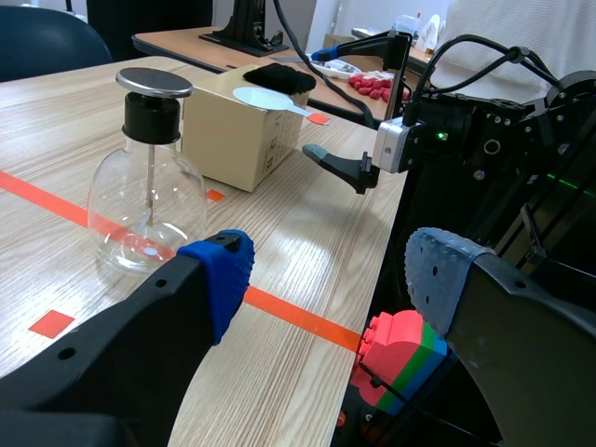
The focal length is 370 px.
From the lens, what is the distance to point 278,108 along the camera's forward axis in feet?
1.322

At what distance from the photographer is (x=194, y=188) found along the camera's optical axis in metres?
0.297

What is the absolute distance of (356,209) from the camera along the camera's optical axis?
18.84 inches

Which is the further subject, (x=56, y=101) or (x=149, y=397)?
(x=56, y=101)

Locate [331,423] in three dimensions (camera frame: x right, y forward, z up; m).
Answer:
(0.021, 0.246, -0.130)

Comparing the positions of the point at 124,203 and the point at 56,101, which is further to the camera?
the point at 56,101

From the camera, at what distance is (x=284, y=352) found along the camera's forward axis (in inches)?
11.11

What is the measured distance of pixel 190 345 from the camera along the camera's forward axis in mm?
102

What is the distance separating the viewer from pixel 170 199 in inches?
11.05

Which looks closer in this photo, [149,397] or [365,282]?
[149,397]

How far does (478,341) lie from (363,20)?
322.6 cm

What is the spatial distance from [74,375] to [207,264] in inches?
1.80

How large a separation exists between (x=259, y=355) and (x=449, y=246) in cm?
20.3

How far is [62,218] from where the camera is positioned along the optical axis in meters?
0.342

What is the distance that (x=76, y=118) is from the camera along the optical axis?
0.499 m

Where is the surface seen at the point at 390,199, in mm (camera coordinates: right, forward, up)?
(127, 520, 44)

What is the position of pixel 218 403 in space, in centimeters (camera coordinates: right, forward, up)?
(-5.4, 23.9, -11.3)

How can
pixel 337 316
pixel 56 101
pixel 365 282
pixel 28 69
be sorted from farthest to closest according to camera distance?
pixel 28 69
pixel 56 101
pixel 365 282
pixel 337 316

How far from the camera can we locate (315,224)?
0.428 meters

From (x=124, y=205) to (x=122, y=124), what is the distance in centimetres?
30.5

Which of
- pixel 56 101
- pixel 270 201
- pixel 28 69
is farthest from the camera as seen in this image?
pixel 28 69

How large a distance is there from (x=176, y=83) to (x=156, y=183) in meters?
0.073

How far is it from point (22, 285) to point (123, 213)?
98 mm
